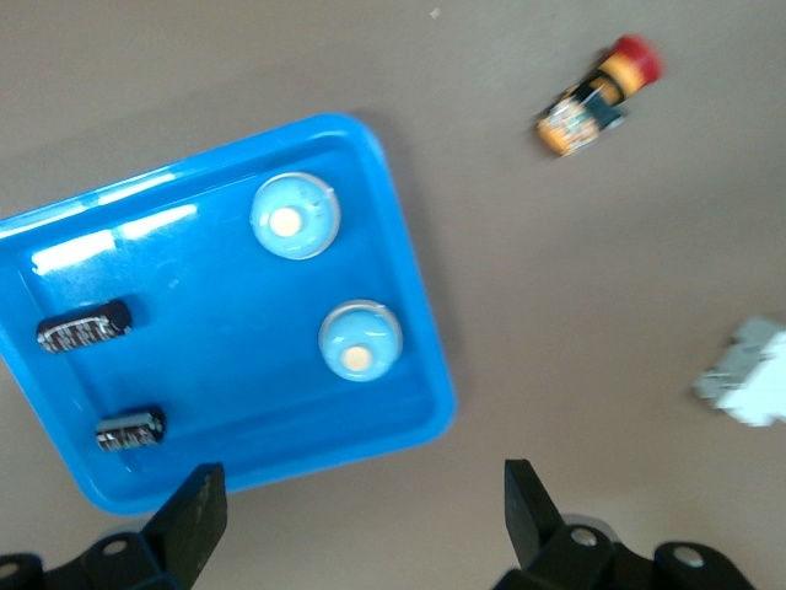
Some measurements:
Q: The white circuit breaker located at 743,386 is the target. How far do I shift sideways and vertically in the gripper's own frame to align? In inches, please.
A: right 11.1 in; down 1.3 in
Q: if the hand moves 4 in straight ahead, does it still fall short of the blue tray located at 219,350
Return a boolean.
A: true
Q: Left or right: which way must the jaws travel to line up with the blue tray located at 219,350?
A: left
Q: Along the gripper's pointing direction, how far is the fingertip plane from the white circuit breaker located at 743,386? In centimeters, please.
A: 19.5 cm
